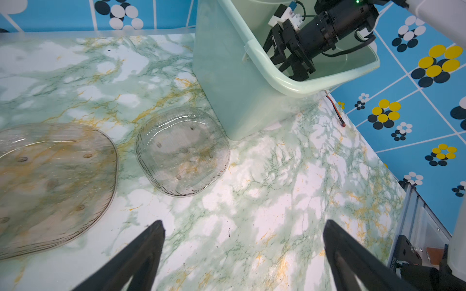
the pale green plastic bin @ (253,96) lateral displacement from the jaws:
1.8 cm right
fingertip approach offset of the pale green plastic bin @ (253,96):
16.3 cm
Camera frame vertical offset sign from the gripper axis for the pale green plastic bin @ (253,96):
up
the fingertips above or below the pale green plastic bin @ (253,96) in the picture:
below
